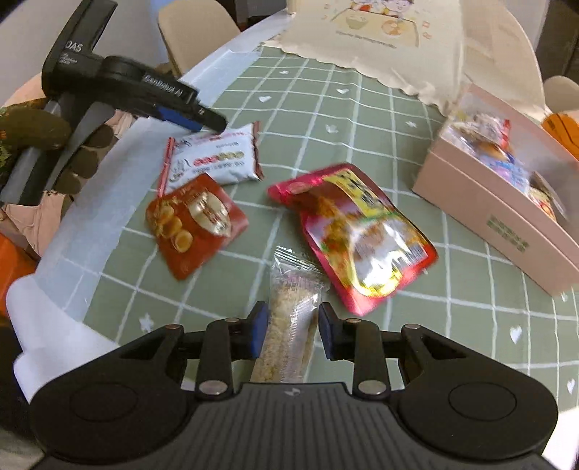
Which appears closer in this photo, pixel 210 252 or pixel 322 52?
pixel 210 252

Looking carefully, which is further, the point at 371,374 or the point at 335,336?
the point at 335,336

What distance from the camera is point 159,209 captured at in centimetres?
20.5

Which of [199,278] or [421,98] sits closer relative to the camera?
[199,278]

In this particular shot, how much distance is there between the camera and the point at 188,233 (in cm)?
19.4

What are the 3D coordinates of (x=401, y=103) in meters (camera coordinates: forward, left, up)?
(0.318, -0.152, 0.198)

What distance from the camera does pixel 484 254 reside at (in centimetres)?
19.9

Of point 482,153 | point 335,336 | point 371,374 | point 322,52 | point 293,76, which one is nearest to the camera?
point 371,374

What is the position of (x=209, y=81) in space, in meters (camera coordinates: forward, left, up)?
(0.361, 0.133, 0.261)

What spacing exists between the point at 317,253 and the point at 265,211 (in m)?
0.065

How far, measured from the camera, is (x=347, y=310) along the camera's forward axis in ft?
0.586

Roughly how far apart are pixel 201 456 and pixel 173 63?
1.005 m

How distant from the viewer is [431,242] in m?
0.207

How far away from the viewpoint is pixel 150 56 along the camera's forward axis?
1658 millimetres

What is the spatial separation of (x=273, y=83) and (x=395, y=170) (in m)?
0.226

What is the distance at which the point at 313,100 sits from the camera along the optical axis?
312 millimetres

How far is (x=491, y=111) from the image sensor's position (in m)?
0.251

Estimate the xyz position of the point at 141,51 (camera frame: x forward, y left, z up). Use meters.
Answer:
(1.542, 1.255, 1.612)

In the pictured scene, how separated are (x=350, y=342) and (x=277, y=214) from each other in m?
0.144

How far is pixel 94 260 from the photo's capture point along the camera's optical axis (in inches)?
7.95

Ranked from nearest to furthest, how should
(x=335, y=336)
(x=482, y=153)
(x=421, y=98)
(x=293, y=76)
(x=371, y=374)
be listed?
(x=371, y=374)
(x=335, y=336)
(x=482, y=153)
(x=421, y=98)
(x=293, y=76)

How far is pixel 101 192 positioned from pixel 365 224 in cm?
27.8

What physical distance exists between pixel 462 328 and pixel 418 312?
4.1cm
